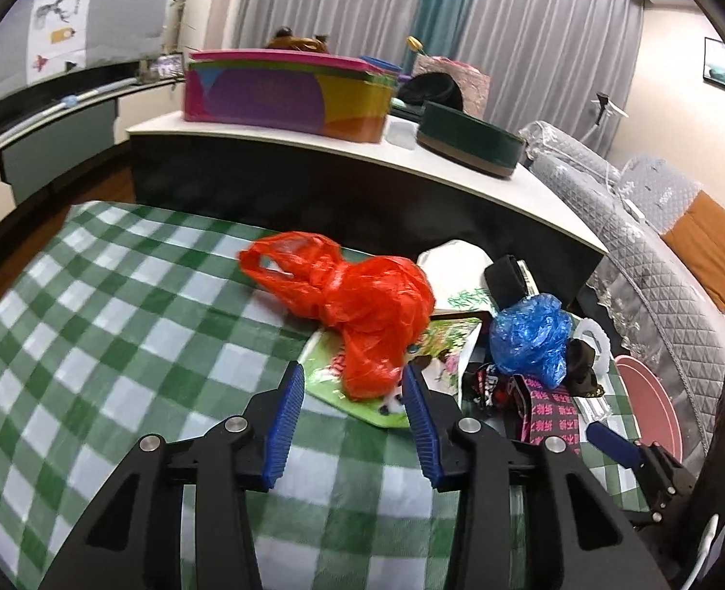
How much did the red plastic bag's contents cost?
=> I can't tell from the photo what the contents cost.
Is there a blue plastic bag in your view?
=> Yes, there is.
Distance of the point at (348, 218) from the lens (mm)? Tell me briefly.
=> 283 mm from the camera.
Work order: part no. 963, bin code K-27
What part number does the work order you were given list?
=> Part no. 963
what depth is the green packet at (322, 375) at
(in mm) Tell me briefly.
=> 192 mm from the camera.
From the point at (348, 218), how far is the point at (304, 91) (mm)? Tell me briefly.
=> Looks like 138 mm.
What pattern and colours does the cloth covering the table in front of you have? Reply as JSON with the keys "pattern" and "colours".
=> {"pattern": "checked", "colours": ["green", "white"]}
